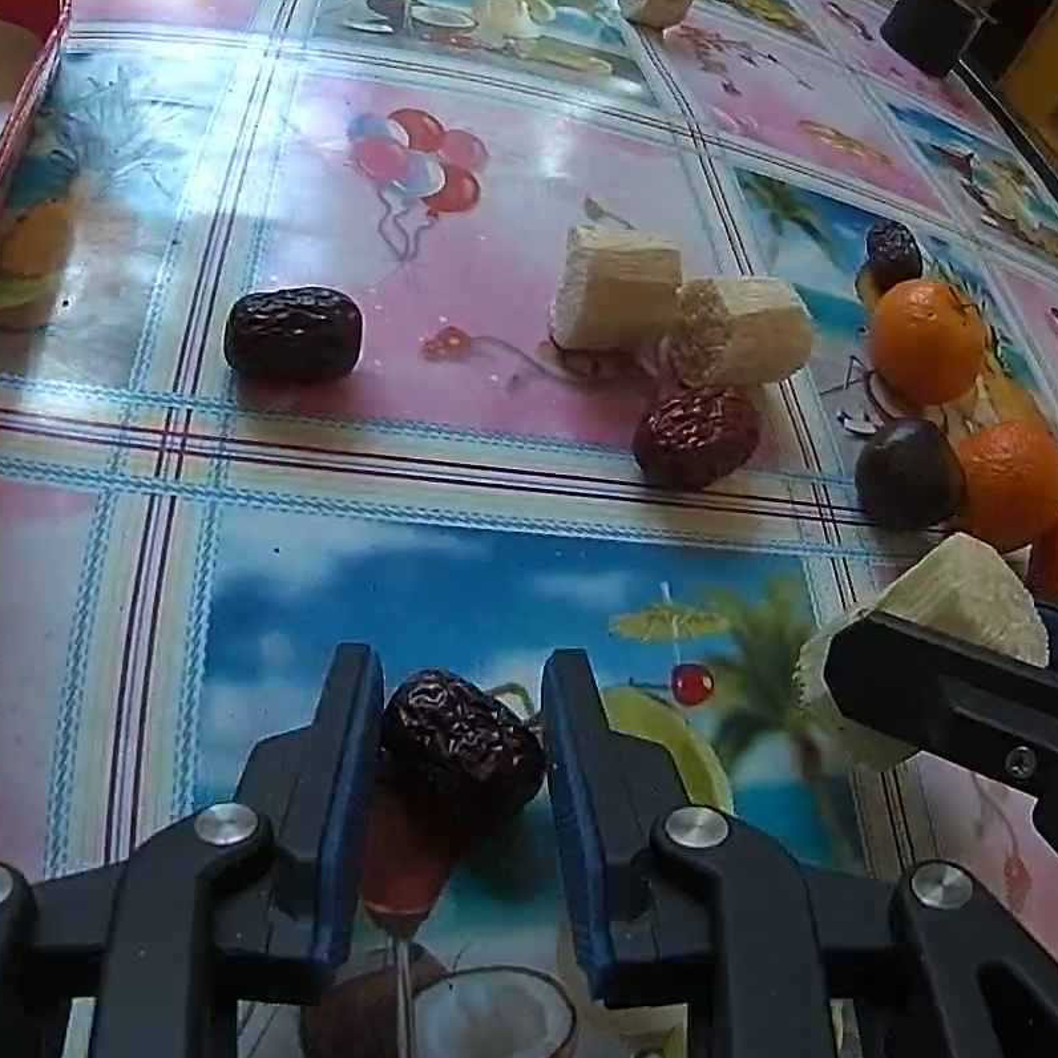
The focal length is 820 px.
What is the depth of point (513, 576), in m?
0.147
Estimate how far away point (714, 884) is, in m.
0.069
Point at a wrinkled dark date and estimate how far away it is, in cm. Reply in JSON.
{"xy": [695, 439], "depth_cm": 15.8}
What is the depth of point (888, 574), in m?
0.173
